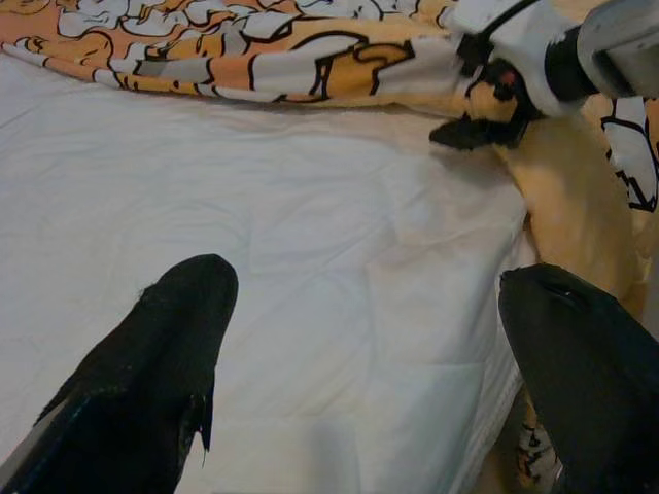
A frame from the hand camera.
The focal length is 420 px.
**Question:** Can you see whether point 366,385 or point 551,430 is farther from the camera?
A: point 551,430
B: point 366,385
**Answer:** B: point 366,385

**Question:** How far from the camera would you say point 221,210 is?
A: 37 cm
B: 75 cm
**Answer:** A: 37 cm

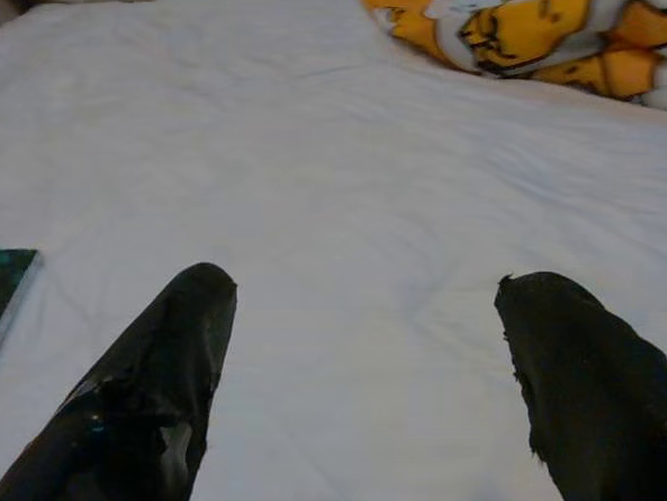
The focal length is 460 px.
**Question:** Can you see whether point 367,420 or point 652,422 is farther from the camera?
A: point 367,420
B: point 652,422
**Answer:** A: point 367,420

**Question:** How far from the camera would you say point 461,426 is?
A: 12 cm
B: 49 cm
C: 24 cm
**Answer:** C: 24 cm

